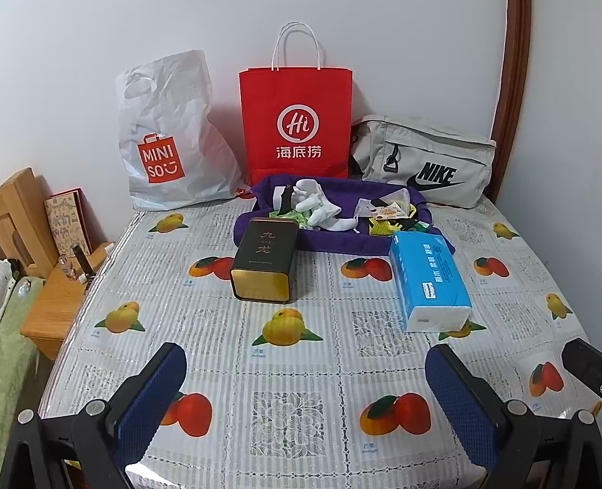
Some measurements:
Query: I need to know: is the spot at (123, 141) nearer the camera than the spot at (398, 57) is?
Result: yes
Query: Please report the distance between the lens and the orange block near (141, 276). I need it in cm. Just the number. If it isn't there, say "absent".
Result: absent
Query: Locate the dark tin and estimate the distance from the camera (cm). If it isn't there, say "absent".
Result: (266, 261), 37.6 cm
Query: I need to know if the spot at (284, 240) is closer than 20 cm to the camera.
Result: no
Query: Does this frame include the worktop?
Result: yes
